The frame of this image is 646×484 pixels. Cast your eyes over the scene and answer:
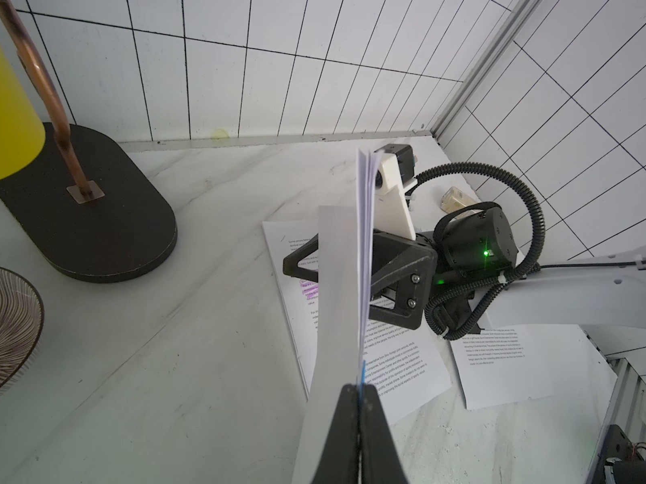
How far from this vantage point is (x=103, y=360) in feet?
0.933

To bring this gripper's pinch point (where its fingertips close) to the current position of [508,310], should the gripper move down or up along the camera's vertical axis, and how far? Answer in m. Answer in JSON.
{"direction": "down", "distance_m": 0.023}

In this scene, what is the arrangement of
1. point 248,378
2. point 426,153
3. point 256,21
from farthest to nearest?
point 426,153
point 256,21
point 248,378

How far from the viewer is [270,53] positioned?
42.1 cm

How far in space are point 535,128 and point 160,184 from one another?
30.46 inches

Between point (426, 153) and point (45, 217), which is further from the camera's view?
point (426, 153)

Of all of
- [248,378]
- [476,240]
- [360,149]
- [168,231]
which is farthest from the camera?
[360,149]

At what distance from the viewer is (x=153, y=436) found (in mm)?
266

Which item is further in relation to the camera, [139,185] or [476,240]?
[139,185]

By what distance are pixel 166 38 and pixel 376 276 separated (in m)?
0.378

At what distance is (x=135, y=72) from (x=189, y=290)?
0.267 meters

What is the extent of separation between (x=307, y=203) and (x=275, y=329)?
21.0 centimetres

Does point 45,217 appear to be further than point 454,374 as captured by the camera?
No

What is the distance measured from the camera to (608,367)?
1.691 ft

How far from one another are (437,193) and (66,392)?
2.158ft

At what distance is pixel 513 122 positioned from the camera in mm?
632

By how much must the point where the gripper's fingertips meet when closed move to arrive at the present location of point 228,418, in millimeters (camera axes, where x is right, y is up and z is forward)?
(-105, -117, 194)

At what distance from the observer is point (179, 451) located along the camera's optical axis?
0.265 m

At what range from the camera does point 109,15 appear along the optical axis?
1.061ft

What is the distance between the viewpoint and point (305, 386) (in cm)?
32.5

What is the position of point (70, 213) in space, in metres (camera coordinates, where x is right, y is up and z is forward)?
(-0.266, 0.028, 0.325)

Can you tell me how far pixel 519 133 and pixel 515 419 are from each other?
59.7 centimetres

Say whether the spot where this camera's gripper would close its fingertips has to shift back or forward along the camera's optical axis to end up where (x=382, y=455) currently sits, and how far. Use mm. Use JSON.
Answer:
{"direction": "back", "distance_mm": 31}

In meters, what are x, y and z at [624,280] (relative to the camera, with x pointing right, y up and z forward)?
(0.272, -0.033, 0.214)

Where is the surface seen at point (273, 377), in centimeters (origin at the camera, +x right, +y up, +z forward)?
(-5.4, -14.6, 31.9)

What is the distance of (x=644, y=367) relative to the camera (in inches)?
19.93

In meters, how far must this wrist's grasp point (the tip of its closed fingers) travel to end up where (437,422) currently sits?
0.342
